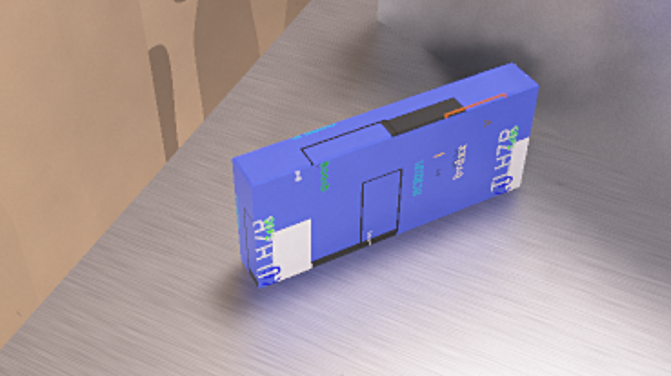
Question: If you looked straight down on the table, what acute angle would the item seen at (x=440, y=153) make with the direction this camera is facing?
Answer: 61°

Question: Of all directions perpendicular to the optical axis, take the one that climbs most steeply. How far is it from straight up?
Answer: 44°

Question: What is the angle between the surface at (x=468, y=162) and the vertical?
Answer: 0°

